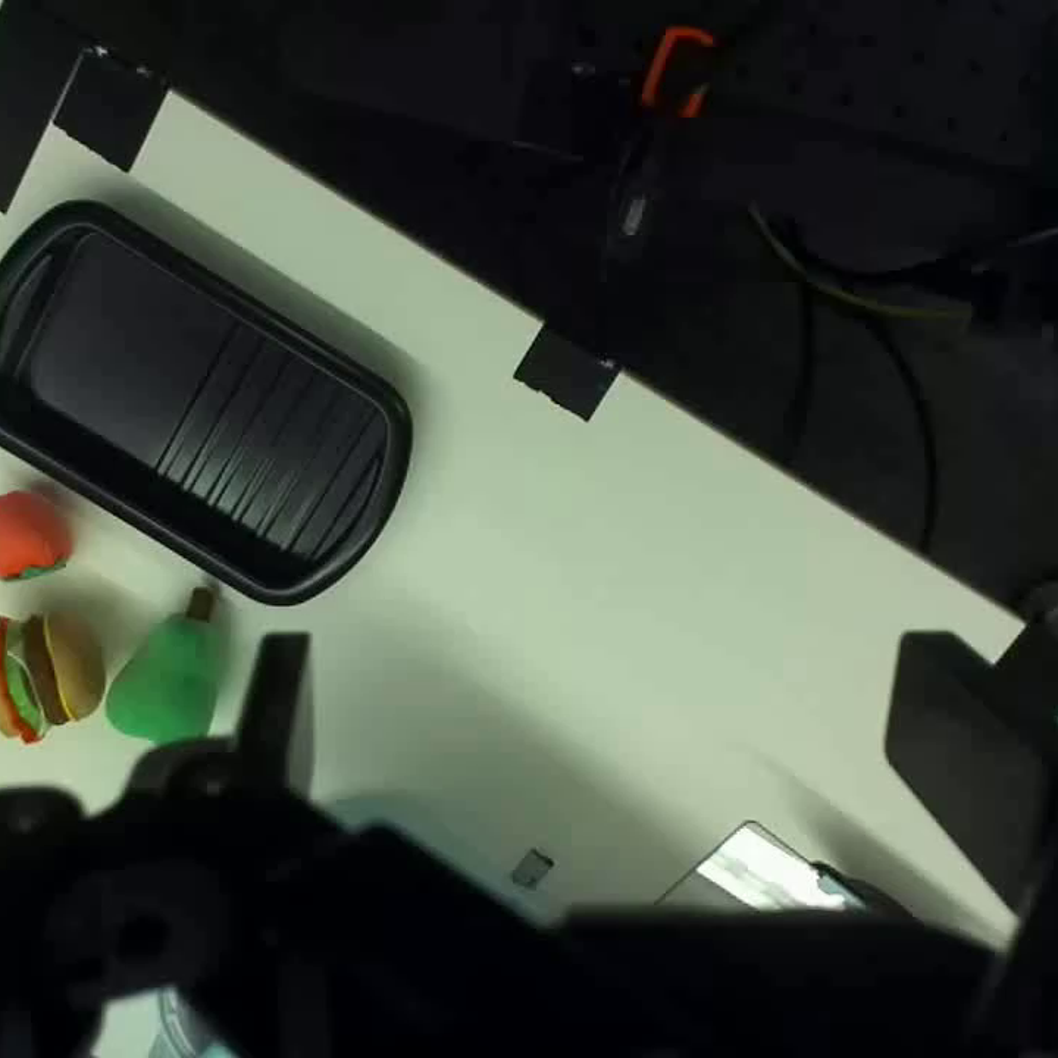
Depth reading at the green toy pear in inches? 25.3in
